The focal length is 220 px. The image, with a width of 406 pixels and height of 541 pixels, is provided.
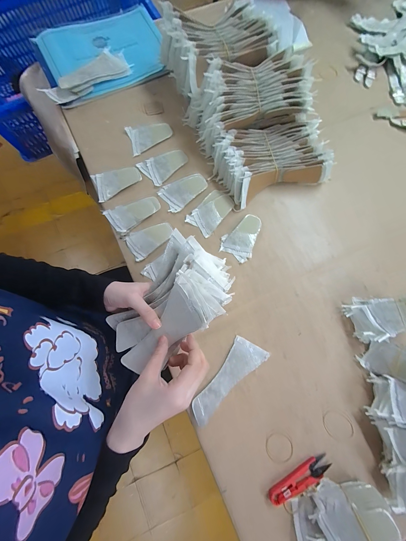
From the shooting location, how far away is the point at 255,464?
0.37 metres

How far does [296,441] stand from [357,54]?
33.67 inches

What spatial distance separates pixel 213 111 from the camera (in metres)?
0.40

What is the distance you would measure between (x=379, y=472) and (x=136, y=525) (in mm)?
1102

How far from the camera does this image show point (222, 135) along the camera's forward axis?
0.43 meters

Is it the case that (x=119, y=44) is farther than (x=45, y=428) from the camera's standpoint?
Yes

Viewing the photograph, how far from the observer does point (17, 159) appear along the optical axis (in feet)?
4.03

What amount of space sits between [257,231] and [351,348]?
0.940ft

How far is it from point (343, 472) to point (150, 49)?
94.2 centimetres

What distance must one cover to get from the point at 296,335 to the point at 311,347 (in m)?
0.03

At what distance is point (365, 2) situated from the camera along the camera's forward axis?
0.58 m

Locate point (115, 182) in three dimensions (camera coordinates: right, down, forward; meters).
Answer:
(-0.182, -0.182, 0.457)

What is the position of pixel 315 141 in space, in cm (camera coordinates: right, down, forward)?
(22.5, -25.8, 44.1)

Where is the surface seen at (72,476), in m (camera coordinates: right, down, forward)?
(-0.135, 0.212, 0.227)

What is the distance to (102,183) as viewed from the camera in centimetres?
45.8

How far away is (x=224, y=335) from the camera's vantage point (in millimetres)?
413

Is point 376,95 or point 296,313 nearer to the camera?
point 296,313

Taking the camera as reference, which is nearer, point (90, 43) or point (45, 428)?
point (45, 428)

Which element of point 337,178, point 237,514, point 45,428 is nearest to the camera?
point 45,428

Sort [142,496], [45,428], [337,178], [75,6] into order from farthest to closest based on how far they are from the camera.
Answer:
[142,496] > [75,6] > [337,178] > [45,428]

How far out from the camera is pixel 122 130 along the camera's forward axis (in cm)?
49.2

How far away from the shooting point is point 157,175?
0.47 metres

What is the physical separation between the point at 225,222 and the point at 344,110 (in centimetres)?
39.5
